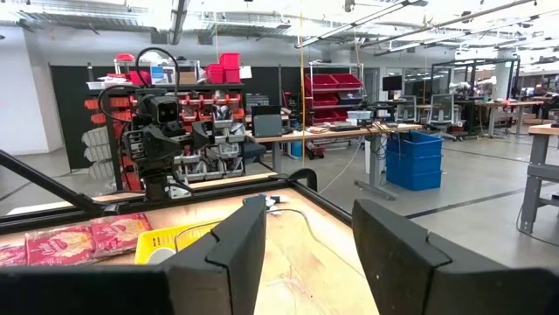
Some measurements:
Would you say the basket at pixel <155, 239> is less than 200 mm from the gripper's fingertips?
No
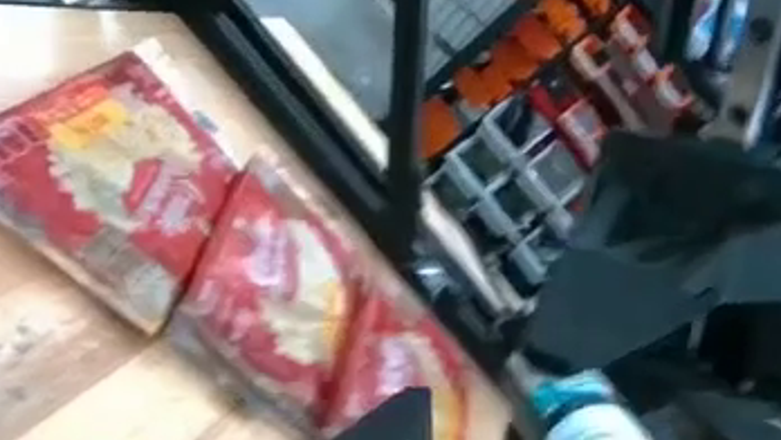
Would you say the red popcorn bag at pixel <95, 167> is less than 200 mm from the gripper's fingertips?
No
